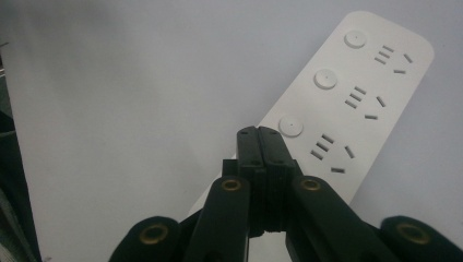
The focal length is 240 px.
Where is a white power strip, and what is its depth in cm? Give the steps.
Location: (334, 112)
Edge pixels: (305, 66), (394, 126)
Span in the image = √((394 - 305)² + (126 - 66)²) = 107 px
True span ≈ 6.8 cm
Distance from the camera = focal length · true span / span in the image = 240 · 6.8 / 107 = 15.3 cm
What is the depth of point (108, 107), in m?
0.193
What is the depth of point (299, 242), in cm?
6.6
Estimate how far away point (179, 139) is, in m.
0.181
